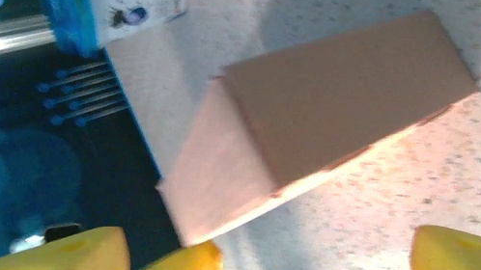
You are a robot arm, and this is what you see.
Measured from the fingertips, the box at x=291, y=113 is 4.0cm away.
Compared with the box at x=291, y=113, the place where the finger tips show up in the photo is lower.
